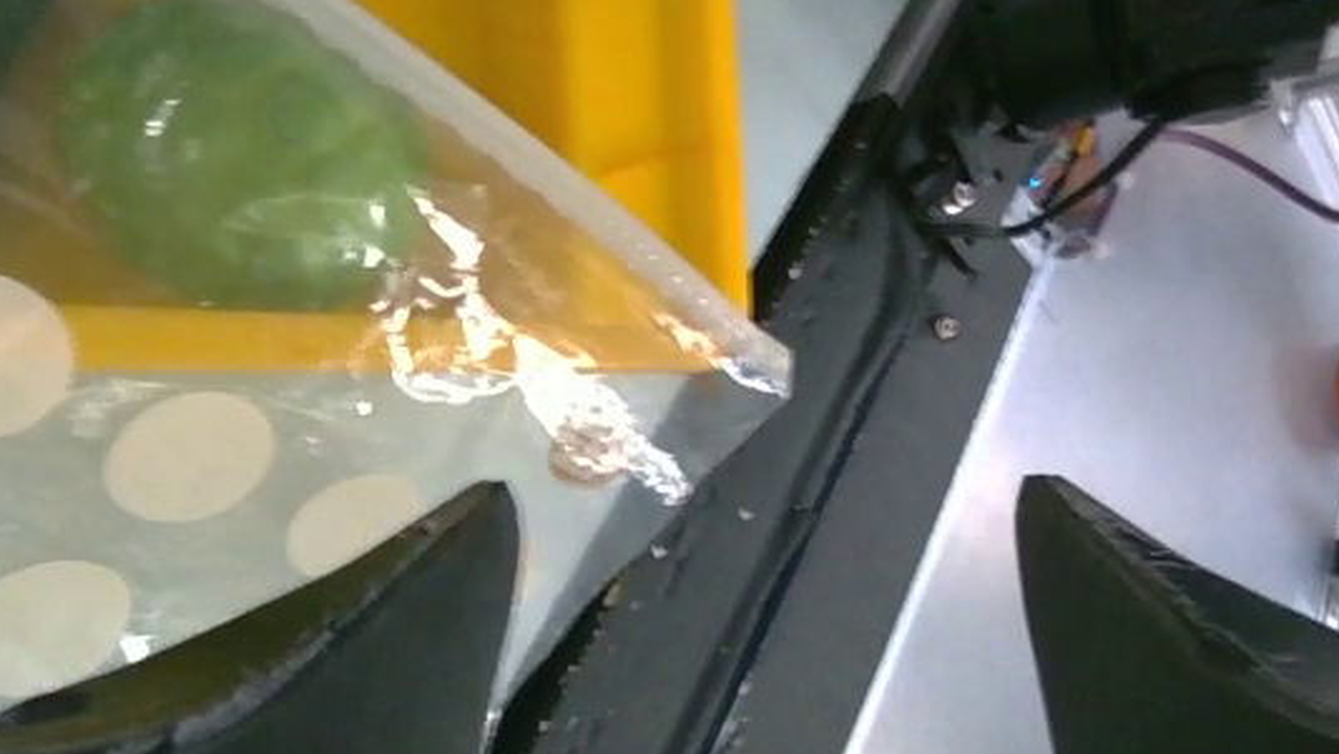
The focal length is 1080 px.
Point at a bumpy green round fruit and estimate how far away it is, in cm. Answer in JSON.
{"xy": [247, 157], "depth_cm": 20.4}
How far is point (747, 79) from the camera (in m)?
0.395
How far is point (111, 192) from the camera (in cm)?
21.1
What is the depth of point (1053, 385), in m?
0.510
